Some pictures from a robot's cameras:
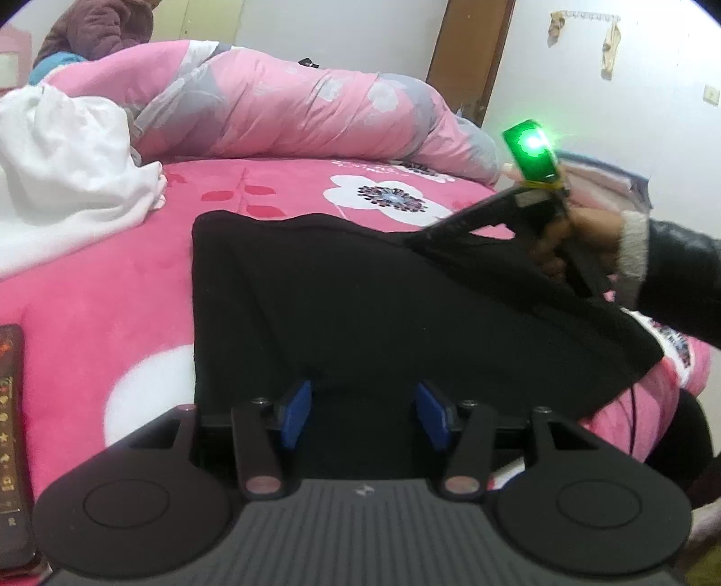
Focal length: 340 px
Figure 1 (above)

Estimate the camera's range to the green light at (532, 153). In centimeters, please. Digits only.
21.6
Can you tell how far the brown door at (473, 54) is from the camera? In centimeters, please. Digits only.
181.9
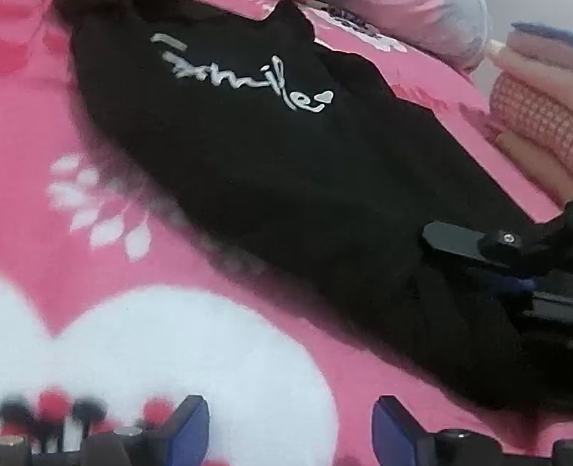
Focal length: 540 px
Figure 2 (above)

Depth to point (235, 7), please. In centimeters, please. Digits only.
62.4
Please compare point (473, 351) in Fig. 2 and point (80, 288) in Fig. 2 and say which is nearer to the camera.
point (80, 288) in Fig. 2
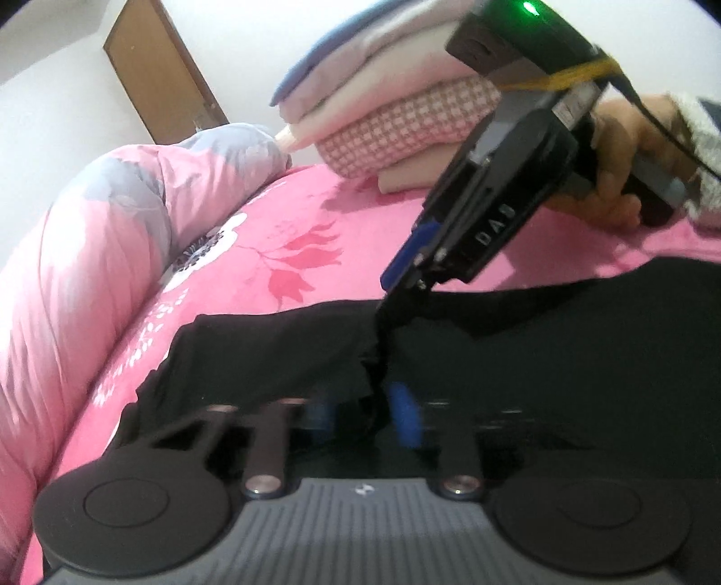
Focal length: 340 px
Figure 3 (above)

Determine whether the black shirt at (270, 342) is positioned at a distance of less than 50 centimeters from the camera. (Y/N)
Y
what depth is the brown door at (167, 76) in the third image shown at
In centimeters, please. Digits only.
139.4
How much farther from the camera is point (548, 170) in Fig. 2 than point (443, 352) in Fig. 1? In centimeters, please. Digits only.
44.2
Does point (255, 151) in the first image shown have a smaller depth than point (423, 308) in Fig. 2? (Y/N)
N
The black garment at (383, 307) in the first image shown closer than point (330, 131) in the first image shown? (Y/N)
Y
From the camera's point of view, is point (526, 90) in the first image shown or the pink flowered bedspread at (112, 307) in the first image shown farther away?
point (526, 90) in the first image shown
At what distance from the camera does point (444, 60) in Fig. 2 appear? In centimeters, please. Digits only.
110.2
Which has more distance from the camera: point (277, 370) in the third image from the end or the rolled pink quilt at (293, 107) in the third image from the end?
rolled pink quilt at (293, 107) in the third image from the end
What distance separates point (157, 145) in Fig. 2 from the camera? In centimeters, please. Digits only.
24.9
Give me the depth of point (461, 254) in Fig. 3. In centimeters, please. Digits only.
13.4
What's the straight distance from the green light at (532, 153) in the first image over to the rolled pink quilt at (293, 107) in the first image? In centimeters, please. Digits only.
52.3
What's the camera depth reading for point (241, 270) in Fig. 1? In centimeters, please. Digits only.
21.3
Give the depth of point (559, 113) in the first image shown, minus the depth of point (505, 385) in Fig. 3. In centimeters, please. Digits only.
123.6
